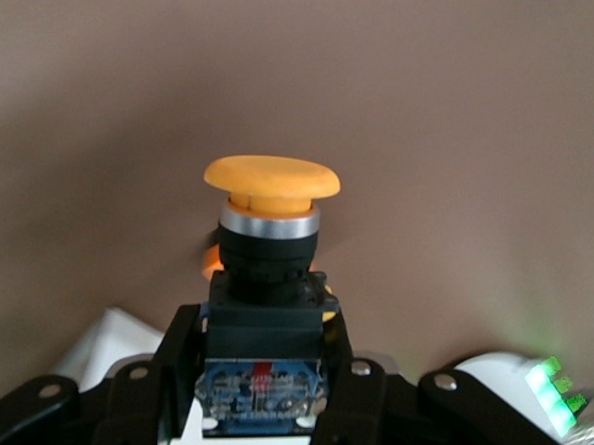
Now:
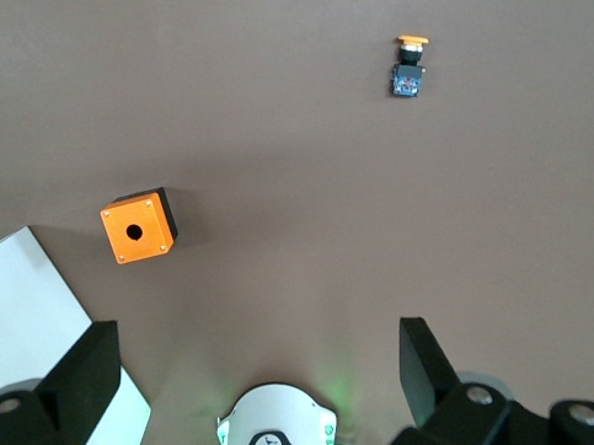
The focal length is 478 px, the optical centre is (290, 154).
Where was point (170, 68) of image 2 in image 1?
[215, 41]
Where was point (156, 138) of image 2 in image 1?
[230, 144]
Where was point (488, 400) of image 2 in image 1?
on the gripper
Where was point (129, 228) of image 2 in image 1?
hidden
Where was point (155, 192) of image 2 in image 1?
hidden
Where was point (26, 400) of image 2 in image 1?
on the gripper
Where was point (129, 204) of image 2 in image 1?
hidden
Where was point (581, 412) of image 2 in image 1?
on the gripper
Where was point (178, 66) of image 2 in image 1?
[227, 35]
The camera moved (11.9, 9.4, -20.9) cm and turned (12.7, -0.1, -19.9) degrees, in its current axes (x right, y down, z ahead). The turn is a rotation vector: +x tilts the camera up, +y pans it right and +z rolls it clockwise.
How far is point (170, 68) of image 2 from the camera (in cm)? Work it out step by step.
Same point in image 1: (215, 41)
Lens distortion: small
Without the rotation = (215, 41) rotated by (-12.7, 0.1, 19.9) degrees = (242, 129)
Disparity in x = 242 − 170 = 72 px
Pixels from centre = 242 − 290 = -48 px
Depth = (focal length × move right − pixels from centre × move ahead) / disparity = (478 × 11.9 − (-48) × (-20.9)) / 72 = (5688.2 − 1003.2) / 72 = 4685 / 72 = 65.1 cm
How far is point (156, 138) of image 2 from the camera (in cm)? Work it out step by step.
Same point in image 1: (230, 144)
Lens distortion: small
Without the rotation = (230, 144) rotated by (-12.7, 0.1, 19.9) degrees = (219, 229)
Disparity in y = 229 − 138 = 91 px
Pixels from centre = 229 − 154 = 75 px
Depth = (focal length × move down − pixels from centre × move ahead) / disparity = (478 × 9.4 − 75 × (-20.9)) / 91 = (4493.2 − (-1567.5)) / 91 = 6060.7 / 91 = 66.6 cm
